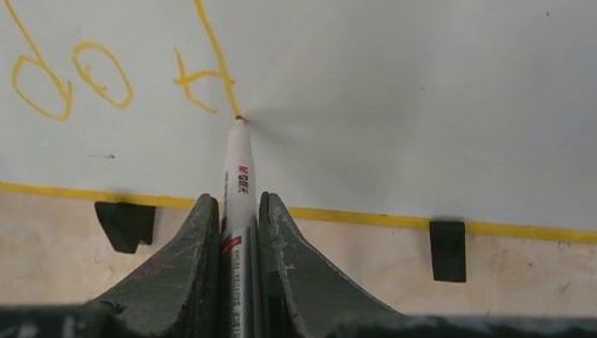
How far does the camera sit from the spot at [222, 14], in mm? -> 176 millimetres from the camera.
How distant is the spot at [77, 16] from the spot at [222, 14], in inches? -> 2.4 inches or so.
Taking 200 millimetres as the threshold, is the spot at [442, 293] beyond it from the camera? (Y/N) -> Y
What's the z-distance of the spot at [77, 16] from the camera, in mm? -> I'd estimate 193 millimetres.
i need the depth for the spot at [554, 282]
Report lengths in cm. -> Depth: 23.0 centimetres.
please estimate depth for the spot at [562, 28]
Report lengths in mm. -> Somewhere near 150 millimetres.
